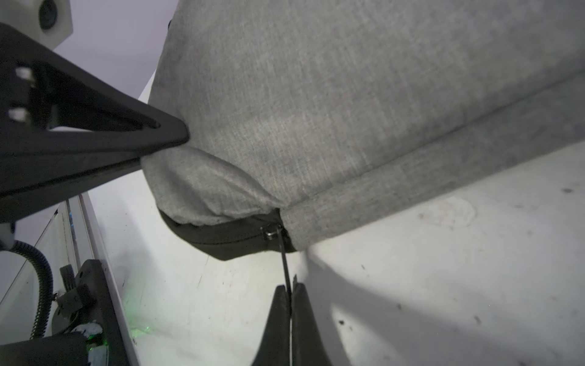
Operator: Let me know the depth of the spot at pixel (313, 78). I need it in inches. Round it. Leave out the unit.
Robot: 4
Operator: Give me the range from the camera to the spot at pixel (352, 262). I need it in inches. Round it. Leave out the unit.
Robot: 4
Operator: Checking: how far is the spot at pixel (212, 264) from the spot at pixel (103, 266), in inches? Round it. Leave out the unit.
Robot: 6
